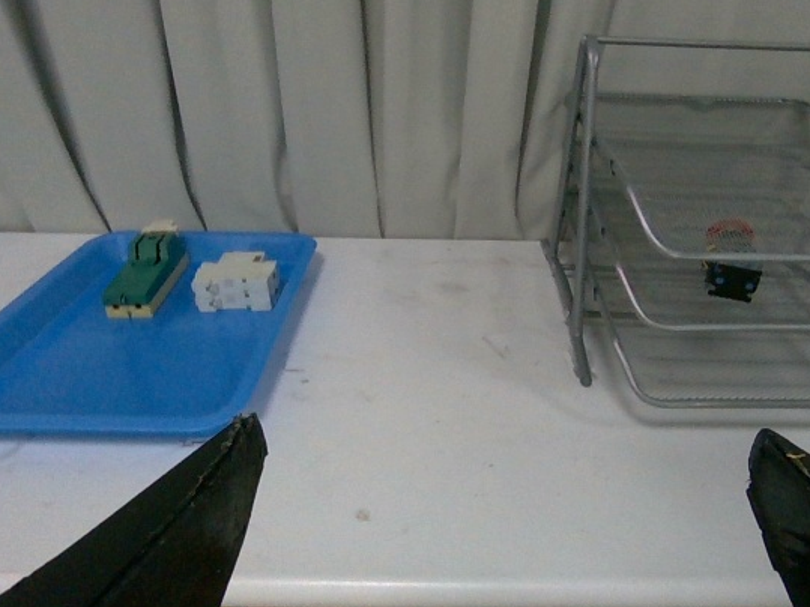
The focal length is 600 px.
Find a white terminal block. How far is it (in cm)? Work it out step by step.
Location: (241, 280)
Edges: (193, 283), (278, 280)
Apparent size = sqrt((278 - 193)^2 + (283 - 280)^2) = 85 px
Physical size ≈ 8.5 cm
Distance = focal length * physical size / apparent size = 600 * 8.5 / 85 = 60.0 cm
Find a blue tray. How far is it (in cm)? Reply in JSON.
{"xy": [54, 367], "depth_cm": 54.5}
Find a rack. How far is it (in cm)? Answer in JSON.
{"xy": [768, 205], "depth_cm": 65.8}
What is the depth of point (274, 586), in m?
0.360
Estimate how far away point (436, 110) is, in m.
0.674
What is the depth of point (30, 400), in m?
0.506
